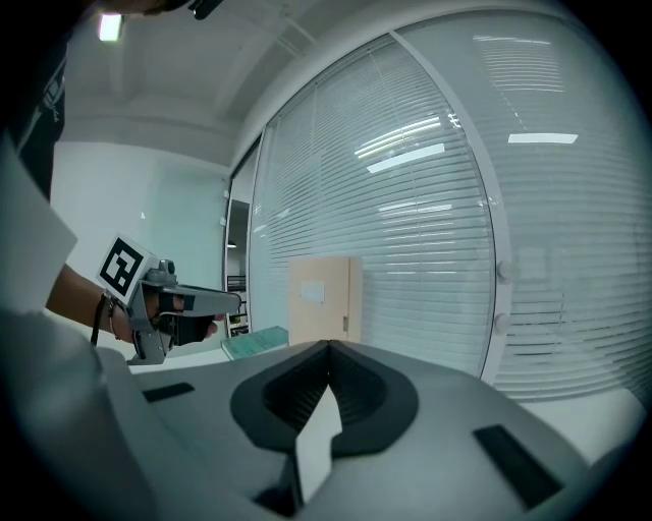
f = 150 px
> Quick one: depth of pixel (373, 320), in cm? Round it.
38
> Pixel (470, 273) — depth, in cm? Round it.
24
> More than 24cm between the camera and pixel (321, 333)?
Yes.
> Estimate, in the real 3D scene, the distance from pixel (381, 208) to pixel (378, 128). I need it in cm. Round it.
28
